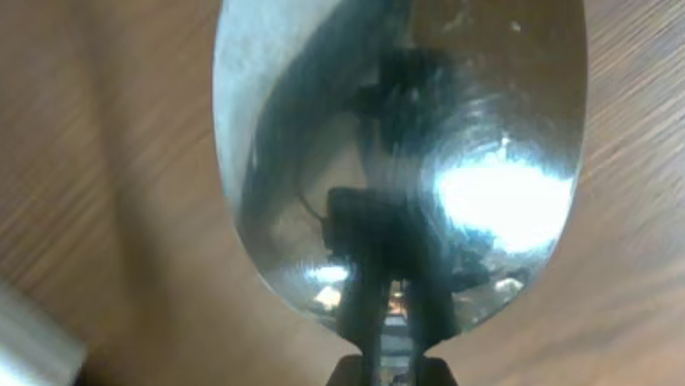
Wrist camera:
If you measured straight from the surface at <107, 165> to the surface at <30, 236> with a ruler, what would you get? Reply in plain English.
The actual distance between the surface at <107, 165> and the surface at <30, 236> is close to 5.5 cm.
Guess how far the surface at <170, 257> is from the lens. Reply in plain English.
The surface at <170, 257> appears at a camera distance of 25.8 cm.
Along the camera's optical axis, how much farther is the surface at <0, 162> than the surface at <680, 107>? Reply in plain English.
Subtracting the depth of the surface at <680, 107> from that of the surface at <0, 162> gives 5.9 cm.
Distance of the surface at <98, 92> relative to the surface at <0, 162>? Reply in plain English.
The surface at <0, 162> and the surface at <98, 92> are 5.8 cm apart.
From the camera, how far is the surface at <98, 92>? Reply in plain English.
The surface at <98, 92> lies at roughly 23.2 cm from the camera.
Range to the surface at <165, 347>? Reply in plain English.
The estimated depth of the surface at <165, 347> from the camera is 27.8 cm.
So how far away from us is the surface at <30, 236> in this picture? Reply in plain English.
Seen from the camera, the surface at <30, 236> lies at a depth of 26.6 cm.
